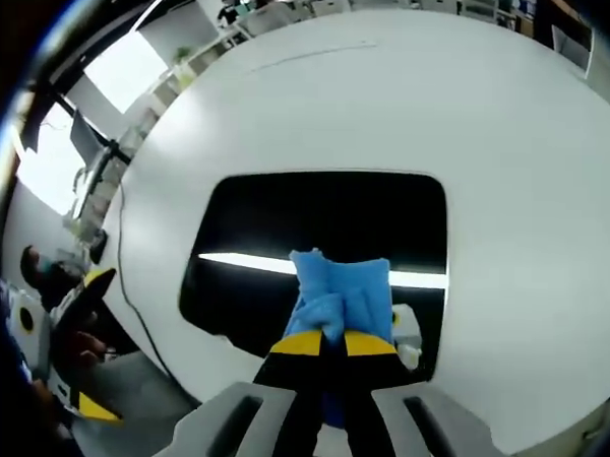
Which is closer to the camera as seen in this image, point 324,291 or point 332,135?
point 324,291

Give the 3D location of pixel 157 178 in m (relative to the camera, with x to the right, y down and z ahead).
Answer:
(-0.286, -0.098, 0.334)

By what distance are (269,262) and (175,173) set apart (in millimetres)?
263

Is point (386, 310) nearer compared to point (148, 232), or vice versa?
point (386, 310)

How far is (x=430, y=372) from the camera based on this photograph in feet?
0.302

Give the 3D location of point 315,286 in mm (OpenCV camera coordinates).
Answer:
(6, 32, 113)

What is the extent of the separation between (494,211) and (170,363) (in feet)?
1.121

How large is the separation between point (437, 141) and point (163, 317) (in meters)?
0.342

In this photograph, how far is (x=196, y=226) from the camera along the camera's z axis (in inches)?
8.73

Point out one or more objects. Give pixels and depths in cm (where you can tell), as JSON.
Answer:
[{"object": "blue cleaning cloth", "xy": [338, 295], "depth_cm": 10.7}, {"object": "dark rectangular mirror", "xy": [321, 231]}]

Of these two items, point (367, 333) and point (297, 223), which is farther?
point (297, 223)

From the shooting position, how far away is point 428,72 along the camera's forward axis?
20.9cm

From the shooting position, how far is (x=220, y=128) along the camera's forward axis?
305 mm

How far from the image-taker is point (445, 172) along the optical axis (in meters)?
0.146

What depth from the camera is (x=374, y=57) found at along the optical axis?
0.264 metres

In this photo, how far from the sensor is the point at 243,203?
7.90 inches

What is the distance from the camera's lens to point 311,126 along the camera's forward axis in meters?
0.222

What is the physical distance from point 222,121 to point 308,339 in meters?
0.355
